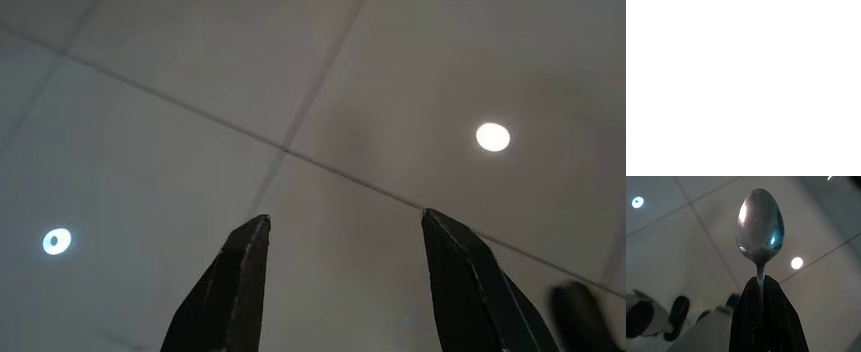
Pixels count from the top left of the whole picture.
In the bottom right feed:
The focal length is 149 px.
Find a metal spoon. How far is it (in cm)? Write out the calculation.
Position in the image: (760, 227)
Endpoints: (736, 239), (784, 239)
Size in pixels = 784 - 736 = 48 px
Physical size: about 4.0 cm
Depth = focal length * physical size / size in pixels = 149 * 4.0 / 48 = 12.4 cm
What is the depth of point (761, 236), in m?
0.12
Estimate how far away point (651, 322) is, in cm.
40.4
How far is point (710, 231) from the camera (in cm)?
74.7
